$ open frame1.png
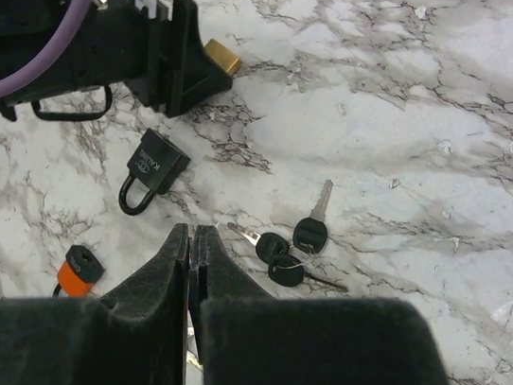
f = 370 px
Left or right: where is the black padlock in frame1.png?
Left.
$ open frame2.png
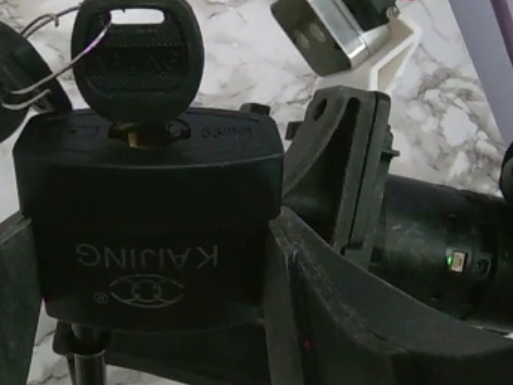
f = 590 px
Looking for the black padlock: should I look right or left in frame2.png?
Left.
